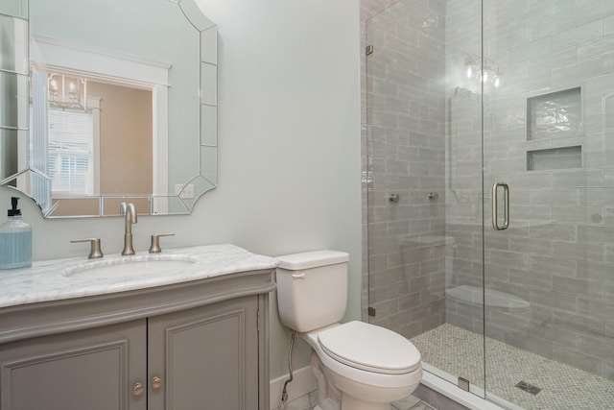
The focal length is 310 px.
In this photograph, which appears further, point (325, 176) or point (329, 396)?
point (325, 176)

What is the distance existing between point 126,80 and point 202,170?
49 cm

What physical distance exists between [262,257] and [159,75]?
951 mm

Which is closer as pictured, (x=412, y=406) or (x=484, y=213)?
(x=412, y=406)

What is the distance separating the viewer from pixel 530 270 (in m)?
2.13

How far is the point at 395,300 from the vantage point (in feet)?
7.32

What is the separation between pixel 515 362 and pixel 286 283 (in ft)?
5.27

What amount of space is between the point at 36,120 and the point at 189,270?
835 millimetres

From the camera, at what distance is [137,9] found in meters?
1.34

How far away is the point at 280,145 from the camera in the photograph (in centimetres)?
175

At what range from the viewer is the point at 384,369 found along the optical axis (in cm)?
120

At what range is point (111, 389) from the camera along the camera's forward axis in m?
0.85

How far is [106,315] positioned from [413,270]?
1.98m

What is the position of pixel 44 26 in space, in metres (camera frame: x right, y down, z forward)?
(-0.99, -0.67, 1.17)

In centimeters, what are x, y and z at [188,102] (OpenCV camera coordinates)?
(-56, -48, 146)

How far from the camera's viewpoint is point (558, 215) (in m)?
2.02

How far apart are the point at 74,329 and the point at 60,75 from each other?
0.98 meters

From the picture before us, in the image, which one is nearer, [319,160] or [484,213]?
[319,160]

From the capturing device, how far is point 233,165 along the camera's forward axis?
1591 mm

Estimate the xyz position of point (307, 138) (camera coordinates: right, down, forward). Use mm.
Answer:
(3, -399, 1870)

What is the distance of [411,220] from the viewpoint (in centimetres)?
230
